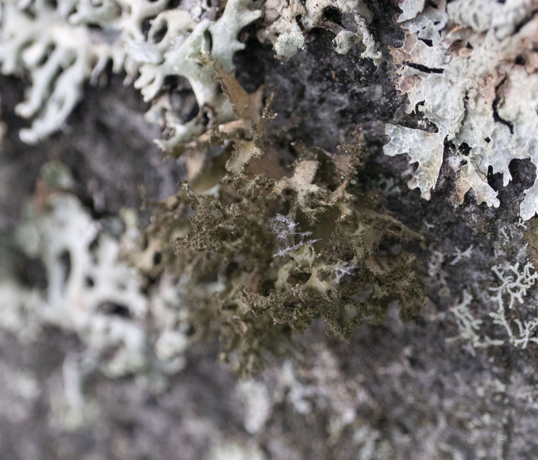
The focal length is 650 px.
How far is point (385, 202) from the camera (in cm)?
6.1
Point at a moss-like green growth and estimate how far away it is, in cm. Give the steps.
Pixel: (281, 249)
Edge pixels: (147, 238), (414, 257)
Size in the image = √((414 − 147)² + (257 − 238)²) = 268 px
Real size ≈ 2.3 cm
Depth = focal length × real size / size in the image = 650 × 2.3 / 268 = 5.6 cm
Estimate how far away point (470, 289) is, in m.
0.06
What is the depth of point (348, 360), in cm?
7.4
